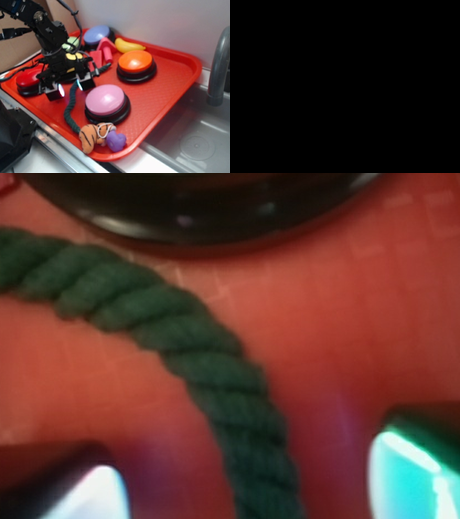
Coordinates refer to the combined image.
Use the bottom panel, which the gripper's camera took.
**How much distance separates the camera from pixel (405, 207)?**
It's roughly 66 millimeters from the lens.

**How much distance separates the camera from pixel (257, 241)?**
It's roughly 60 millimeters from the lens.

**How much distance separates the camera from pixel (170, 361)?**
It's roughly 63 millimeters from the lens.

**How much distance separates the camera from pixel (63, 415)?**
It's roughly 71 millimeters from the lens.

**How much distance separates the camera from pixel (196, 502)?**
It's roughly 69 millimeters from the lens.

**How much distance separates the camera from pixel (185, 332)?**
It's roughly 62 millimeters from the lens.

